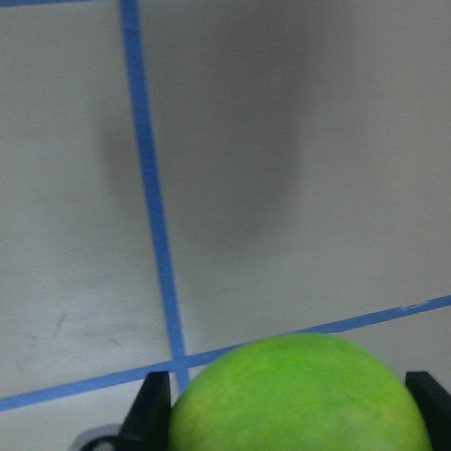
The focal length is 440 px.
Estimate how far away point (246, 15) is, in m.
0.26
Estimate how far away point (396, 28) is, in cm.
28.1
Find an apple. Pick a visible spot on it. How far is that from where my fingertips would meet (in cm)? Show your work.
Where the fingertips would meet: pixel (286, 383), depth ≈ 16.0 cm
Apple: pixel (303, 392), depth ≈ 13.9 cm
Ahead = object depth - fingertip depth = 13.9 - 16.0 = -2.1 cm
Right of the fingertips ≈ 0.4 cm
Down from the fingertips ≈ -0.5 cm
Straight-line distance = sqrt(ahead^2 + right^2 + down^2) = sqrt((-2.1)^2 + 0.4^2 + (-0.5)^2) = 2.2 cm
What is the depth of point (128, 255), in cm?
27.9
